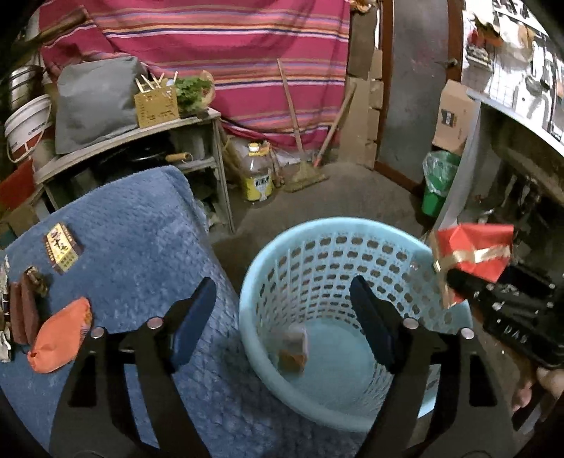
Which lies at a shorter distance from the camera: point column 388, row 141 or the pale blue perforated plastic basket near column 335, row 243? The pale blue perforated plastic basket near column 335, row 243 is closest.
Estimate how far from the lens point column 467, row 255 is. Approximately 13.8cm.
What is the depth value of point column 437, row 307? 21.1cm or so.
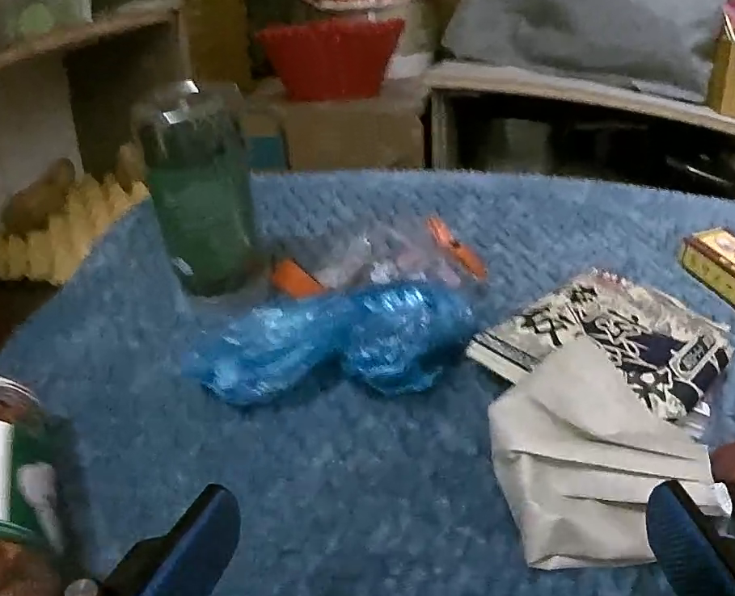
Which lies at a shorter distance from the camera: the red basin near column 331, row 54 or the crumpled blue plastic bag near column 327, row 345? The crumpled blue plastic bag is closest.
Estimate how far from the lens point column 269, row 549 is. Approximately 15.9cm.
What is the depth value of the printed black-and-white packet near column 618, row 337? 20.9cm or so.
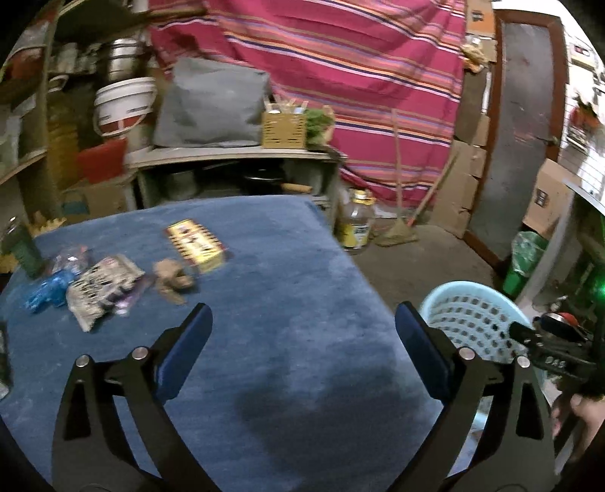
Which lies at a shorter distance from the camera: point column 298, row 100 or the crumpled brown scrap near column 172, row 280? The crumpled brown scrap near column 172, row 280 is closest.
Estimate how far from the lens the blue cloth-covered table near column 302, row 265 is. Approximately 32.1cm.
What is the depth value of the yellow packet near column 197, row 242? 32.2cm or so.
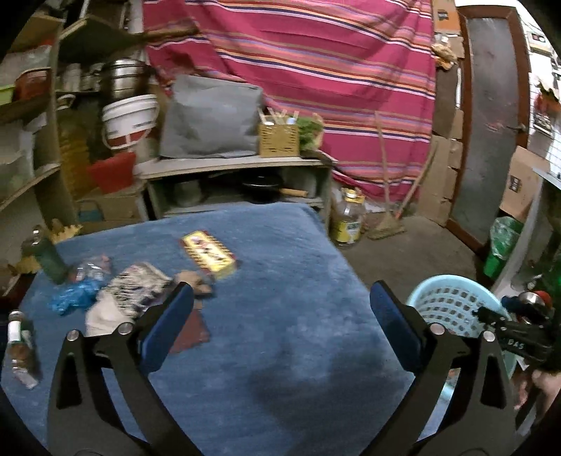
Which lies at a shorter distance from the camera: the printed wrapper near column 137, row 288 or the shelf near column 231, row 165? The printed wrapper is closest.
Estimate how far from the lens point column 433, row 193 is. Approximately 140.8cm.
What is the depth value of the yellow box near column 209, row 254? 34.8cm or so.
